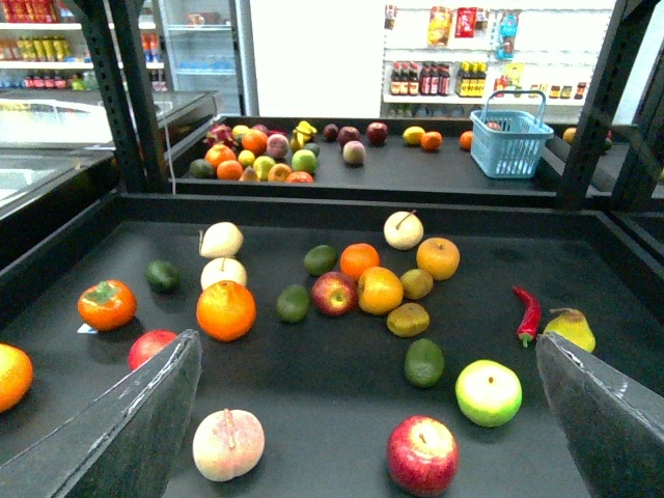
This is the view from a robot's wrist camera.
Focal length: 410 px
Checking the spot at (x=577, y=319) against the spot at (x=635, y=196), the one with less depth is the spot at (x=577, y=319).
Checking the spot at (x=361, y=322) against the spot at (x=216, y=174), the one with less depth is the spot at (x=361, y=322).
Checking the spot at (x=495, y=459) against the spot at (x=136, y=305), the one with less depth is the spot at (x=495, y=459).
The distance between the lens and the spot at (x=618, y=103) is eighty-eight centimetres.
